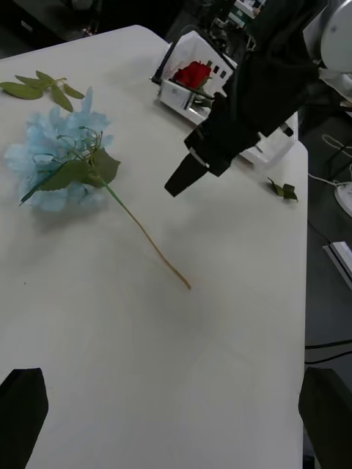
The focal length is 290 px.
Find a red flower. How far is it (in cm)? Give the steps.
Pixel: (192, 75)
Endpoints: (182, 68), (206, 81)
Span in the image = √((206 - 182)² + (81 - 68)²) = 27 px
True span ≈ 7.6 cm
Depth = focal length × true span / span in the image = 290 × 7.6 / 27 = 81.6 cm
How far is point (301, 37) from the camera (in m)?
0.275
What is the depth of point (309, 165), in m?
3.063
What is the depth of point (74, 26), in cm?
195.5
